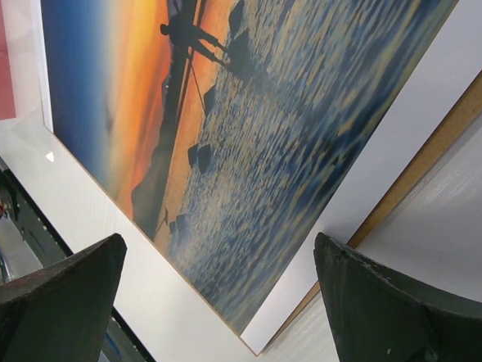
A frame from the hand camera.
**What's the camera depth reading for the brown backing board seen at (429, 156)? Roughly is fine.**
12 centimetres.

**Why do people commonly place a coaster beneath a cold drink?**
A coaster protects the table from moisture that forms on the outside of the glass.

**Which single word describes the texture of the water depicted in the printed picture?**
Rippled

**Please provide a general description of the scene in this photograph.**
A picture with a white border rests at an angle on a pale surface, with a brown edge visible along one side. Two dark gripper fingers enter from the lower left and lower right of the view. A reddish item and a dark area are partly visible at the left edge.

**If the gripper were to line up with the brown backing board seen at (429, 156), would it shift left or right?**
Right.

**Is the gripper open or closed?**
The gripper is open, with its two fingers spread apart.

